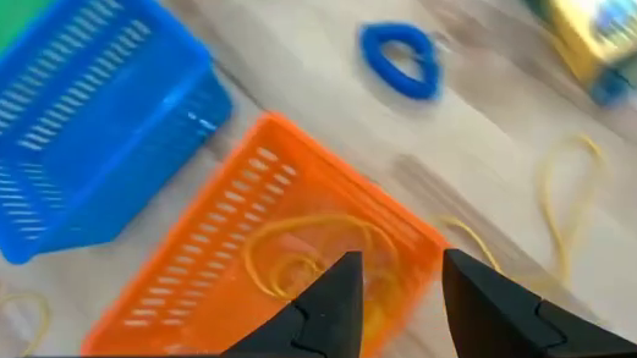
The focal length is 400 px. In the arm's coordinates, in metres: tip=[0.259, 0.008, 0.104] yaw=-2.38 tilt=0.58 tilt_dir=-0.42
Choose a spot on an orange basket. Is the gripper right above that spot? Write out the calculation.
Orange basket: at (285, 211)
Where the gripper would land: (441, 275)
Gap right in the picture ~ -0.091 m
Gap up in the picture ~ 0.038 m
Picture right, in the arm's axes = (cos(yaw), sin(yaw)) = (cos(-2.38), sin(-2.38)) = (-0.724, -0.690)
Picture up, in the arm's axes = (-sin(yaw), cos(yaw)) = (0.690, -0.724)
Move = gap right * picture right + gap up * picture up = -0.091 * (-0.724, -0.690) + 0.038 * (0.690, -0.724) = (0.092, 0.035) m
Target = tip + move = (0.259, 0.008) + (0.092, 0.035) = (0.351, 0.043) m
Distance to move = sqrt(0.092**2 + 0.035**2) = 0.098 m
Lined up (within 0.02 m)? 0.098 >= 0.02, so no
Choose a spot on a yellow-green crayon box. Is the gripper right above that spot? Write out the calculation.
Yellow-green crayon box: at (631, 32)
Where the gripper would land: (441, 275)
Gap right in the picture ~ 0.101 m
Gap up in the picture ~ 0.122 m
Picture right, in the arm's axes = (cos(yaw), sin(yaw)) = (cos(-2.38), sin(-2.38)) = (-0.724, -0.690)
Picture up, in the arm's axes = (-sin(yaw), cos(yaw)) = (0.690, -0.724)
Move = gap right * picture right + gap up * picture up = 0.101 * (-0.724, -0.690) + 0.122 * (0.690, -0.724) = (0.011, -0.158) m
Target = tip + move = (0.259, 0.008) + (0.011, -0.158) = (0.270, -0.150) m
Distance to move = sqrt(0.011**2 + (-0.158)**2) = 0.158 m
Lined up (within 0.02 m)? 0.158 >= 0.02, so no
